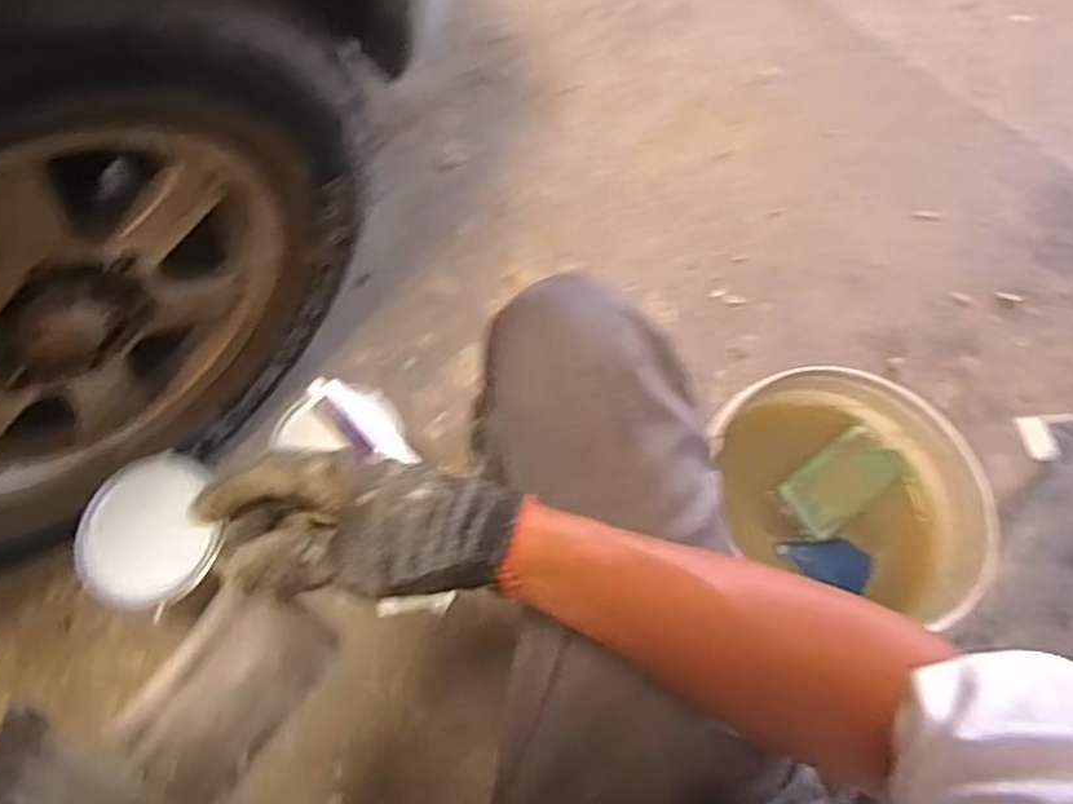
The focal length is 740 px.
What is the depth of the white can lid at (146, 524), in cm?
73.8
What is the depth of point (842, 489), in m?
0.761
